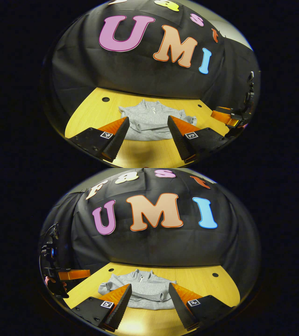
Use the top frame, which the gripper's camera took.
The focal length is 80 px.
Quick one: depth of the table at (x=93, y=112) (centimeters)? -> Looks like 28.6 cm.
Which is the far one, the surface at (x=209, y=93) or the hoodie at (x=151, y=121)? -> The surface at (x=209, y=93), by depth.
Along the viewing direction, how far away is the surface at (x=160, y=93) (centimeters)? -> Close to 56.0 cm.
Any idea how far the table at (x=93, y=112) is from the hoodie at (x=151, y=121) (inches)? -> The distance is about 12.2 in.
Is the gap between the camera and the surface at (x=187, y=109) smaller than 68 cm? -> yes
